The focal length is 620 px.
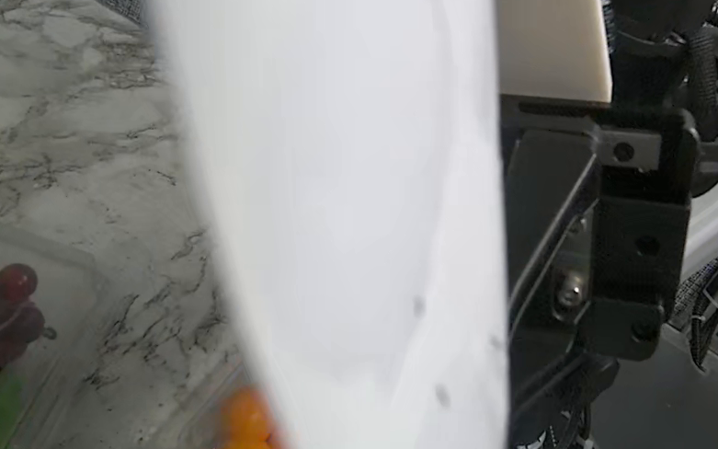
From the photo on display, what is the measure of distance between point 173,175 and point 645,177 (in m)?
0.442

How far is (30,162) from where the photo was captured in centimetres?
48.3

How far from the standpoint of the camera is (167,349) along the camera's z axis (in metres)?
0.419

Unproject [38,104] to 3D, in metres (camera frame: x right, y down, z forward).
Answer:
(-0.245, -0.092, 0.530)

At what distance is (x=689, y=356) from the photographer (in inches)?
27.42

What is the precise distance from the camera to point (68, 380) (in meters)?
0.375

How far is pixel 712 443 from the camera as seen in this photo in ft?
1.946

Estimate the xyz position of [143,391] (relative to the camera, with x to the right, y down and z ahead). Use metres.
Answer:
(-0.117, 0.086, 0.393)

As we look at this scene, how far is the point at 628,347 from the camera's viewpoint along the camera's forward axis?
169 millimetres

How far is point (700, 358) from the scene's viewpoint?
69.0 cm

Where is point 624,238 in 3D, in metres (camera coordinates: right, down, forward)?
(0.074, 0.004, 0.161)

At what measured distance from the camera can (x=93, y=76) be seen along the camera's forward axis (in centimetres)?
58.3

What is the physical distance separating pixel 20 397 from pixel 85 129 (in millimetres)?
270

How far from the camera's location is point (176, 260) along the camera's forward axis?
474mm
